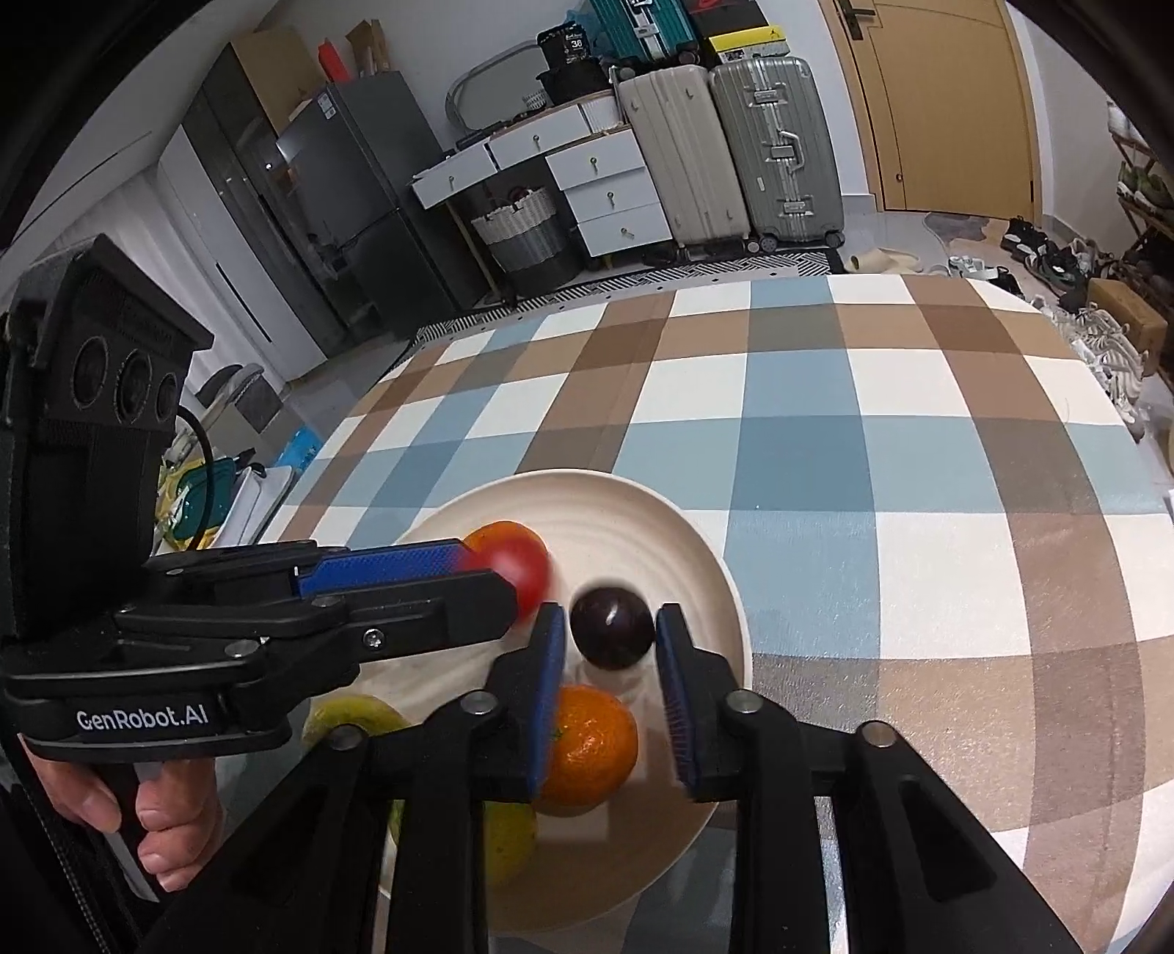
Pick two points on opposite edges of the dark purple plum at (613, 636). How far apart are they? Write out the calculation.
Real size ≈ 2.6 cm
Opposite edges: (605, 585), (619, 670)
Size in pixels = √((619 − 605)² + (670 − 585)²) = 86 px
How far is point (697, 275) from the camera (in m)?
1.38
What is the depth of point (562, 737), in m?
0.12
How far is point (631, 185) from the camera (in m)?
1.31
